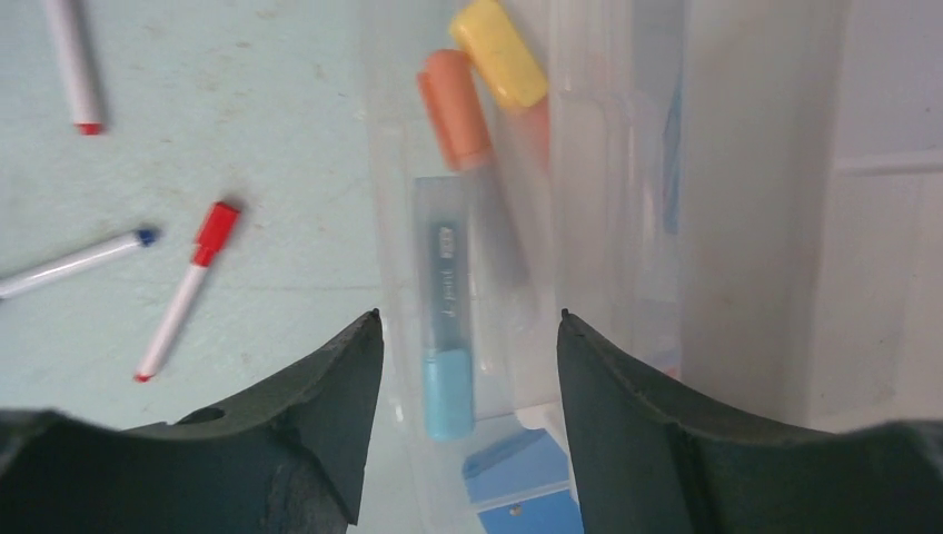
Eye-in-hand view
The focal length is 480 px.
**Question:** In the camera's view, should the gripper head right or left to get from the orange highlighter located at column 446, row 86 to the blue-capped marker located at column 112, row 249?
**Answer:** left

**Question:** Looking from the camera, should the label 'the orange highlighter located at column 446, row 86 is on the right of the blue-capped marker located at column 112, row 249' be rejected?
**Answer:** no

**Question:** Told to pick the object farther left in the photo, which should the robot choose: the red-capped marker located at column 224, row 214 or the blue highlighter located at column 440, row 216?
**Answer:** the red-capped marker

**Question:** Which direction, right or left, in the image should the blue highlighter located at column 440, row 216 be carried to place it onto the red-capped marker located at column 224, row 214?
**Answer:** left

